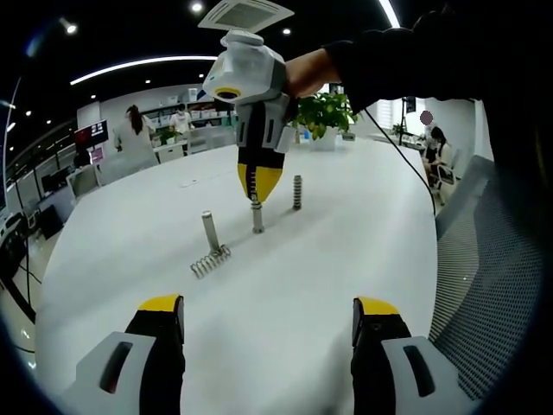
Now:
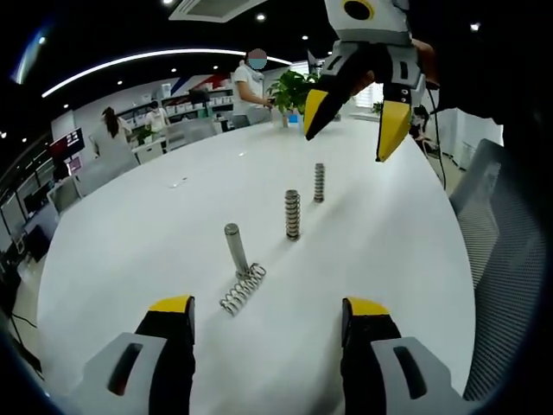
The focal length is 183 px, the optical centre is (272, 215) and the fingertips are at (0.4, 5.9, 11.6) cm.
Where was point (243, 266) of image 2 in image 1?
[214, 245]
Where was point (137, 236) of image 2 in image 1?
[147, 221]
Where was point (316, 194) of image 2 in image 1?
[295, 203]
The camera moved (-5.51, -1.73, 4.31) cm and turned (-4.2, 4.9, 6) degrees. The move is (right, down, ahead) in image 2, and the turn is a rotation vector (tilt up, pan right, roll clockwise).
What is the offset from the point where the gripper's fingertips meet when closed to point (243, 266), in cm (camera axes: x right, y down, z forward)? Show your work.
Same point in image 1: (214, 245)
Lens distortion: small
With the camera's turn undone = (214, 245) rotated by (4.2, -4.9, -6) degrees = (200, 239)
Parallax in x = 200 - 243 = -43 px
Pixels from centre = 200 - 272 = -72 px
Depth = (focal length * move right - pixels from centre * move ahead) / parallax = (183 * (-5.51) - (-72) * 4.31) / (-43) = (-1008.33 - (-310.32)) / (-43) = -698.01 / (-43) = 16.2 cm
Right of the camera ≈ -2.7 cm
Down from the camera ≈ 4.7 cm
From the fingertips = (right, down, depth) - fingertips = (-2.7, 4.7, 16.2) - (0.4, 5.9, 11.6) = (-3.1, -1.2, 4.6) cm
Between the fingers? no
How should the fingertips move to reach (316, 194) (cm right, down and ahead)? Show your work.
Same point in image 1: (295, 203)
Lens distortion: small
With the camera's turn undone = (295, 203) rotated by (4.2, -4.9, -6) degrees = (277, 188)
Parallax in x = 277 - 316 = -39 px
Pixels from centre = 277 - 272 = 5 px
Depth = (focal length * move right - pixels from centre * move ahead) / parallax = (183 * (-5.51) - 5 * 4.31) / (-39) = (-1008.33 - 21.55) / (-39) = -1029.88 / (-39) = 26.4 cm
Right of the camera ≈ 6.5 cm
Down from the camera ≈ -3.0 cm
From the fingertips = (right, down, depth) - fingertips = (6.5, -3.0, 26.4) - (0.4, 5.9, 11.6) = (6.1, -8.9, 14.8) cm
Between the fingers? no
